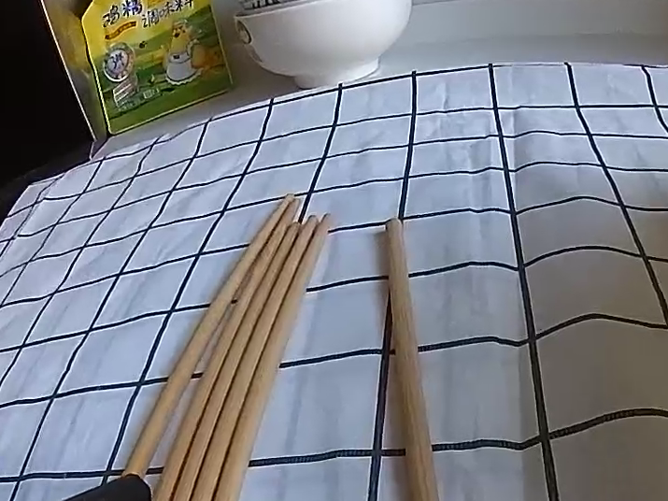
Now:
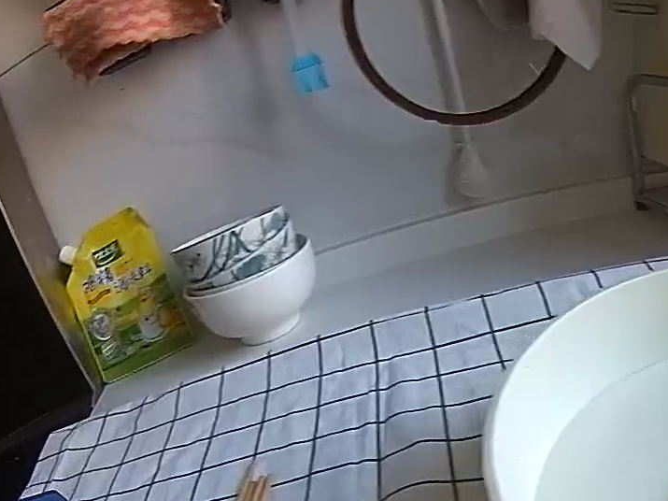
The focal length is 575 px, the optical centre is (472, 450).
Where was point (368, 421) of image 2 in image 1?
[491, 165]
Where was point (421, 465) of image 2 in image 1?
[582, 226]
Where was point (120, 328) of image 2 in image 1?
[139, 67]
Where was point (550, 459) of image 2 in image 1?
out of view
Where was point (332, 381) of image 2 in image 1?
[431, 121]
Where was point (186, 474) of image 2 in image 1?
[200, 216]
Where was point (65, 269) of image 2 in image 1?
[84, 0]
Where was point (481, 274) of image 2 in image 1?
[618, 58]
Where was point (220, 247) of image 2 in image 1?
out of view
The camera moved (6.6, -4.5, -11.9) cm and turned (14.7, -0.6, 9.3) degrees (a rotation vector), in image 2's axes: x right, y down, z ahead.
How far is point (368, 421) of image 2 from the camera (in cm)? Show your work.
Match in image 1: (491, 165)
Lens distortion: too large to triangulate
Depth by eye ≈ 39.0 cm
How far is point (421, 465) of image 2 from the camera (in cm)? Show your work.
Match in image 1: (582, 226)
Lens distortion: too large to triangulate
Depth by eye ≈ 33.8 cm
